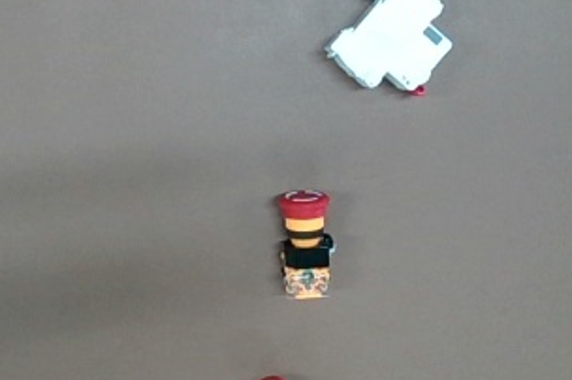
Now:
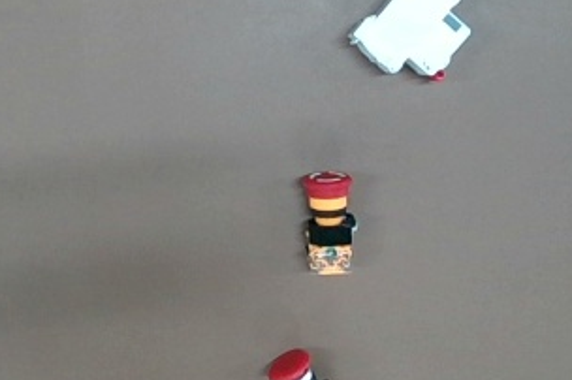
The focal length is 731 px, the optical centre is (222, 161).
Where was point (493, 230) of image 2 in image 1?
[476, 250]
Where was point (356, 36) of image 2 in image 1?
[333, 49]
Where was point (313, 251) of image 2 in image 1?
[289, 274]
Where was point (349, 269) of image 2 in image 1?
[326, 293]
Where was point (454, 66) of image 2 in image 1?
[435, 81]
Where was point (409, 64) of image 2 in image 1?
[388, 79]
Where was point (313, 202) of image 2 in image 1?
[289, 222]
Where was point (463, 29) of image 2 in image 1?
[444, 42]
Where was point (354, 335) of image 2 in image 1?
[332, 361]
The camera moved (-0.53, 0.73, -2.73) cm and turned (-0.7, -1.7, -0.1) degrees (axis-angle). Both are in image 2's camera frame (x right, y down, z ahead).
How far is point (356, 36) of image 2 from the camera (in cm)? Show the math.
In image 1: (333, 49)
Lens distortion: small
Without the rotation = (333, 49) rotated by (0.7, 1.7, 0.1) degrees = (356, 39)
Disparity in y = 39 - 36 = 3 px, too small to triangulate
Estimated depth ~ 54.1 cm
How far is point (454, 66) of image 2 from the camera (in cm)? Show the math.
In image 1: (435, 81)
Lens distortion: small
Without the rotation = (435, 81) rotated by (0.7, 1.7, 0.1) degrees = (459, 72)
Disparity in y = 72 - 66 = 6 px, too small to triangulate
Estimated depth ~ 57.1 cm
